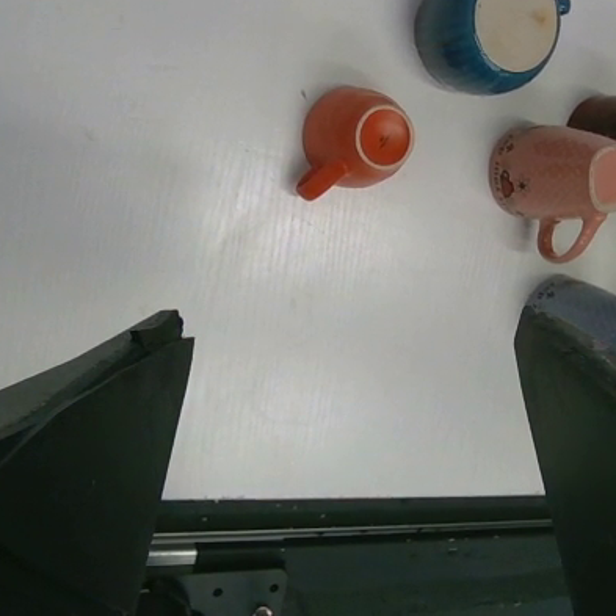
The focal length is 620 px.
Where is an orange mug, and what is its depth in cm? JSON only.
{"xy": [358, 134], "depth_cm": 34.8}
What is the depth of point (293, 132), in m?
0.388
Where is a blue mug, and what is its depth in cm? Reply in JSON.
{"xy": [615, 325], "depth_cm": 42.0}
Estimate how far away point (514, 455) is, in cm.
50.4
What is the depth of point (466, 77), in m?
0.383
